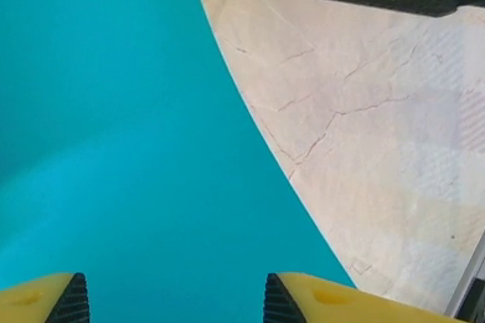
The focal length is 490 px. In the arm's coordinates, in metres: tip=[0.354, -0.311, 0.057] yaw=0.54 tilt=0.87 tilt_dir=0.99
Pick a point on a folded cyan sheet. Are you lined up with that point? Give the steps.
Folded cyan sheet: pixel (19, 51)
Where the gripper would land if it went straight down: (64, 248)
Gap right in the picture ≈ -0.011 m
Gap up in the picture ≈ 0.048 m
Picture right, in the arm's axes = (cos(yaw), sin(yaw)) = (cos(0.54), sin(0.54)) = (0.858, 0.514)
Picture up, in the arm's axes = (-sin(yaw), cos(yaw)) = (-0.514, 0.858)
Move = gap right × picture right + gap up × picture up = -0.011 × (0.858, 0.514) + 0.048 × (-0.514, 0.858) = (-0.034, 0.036) m
Target = tip + move = (0.354, -0.311) + (-0.034, 0.036) = (0.320, -0.275) m
Distance to move = √((-0.034)² + 0.036²) = 0.050 m
Lined up (within 0.02 m)? 0.050 ≥ 0.02, so no
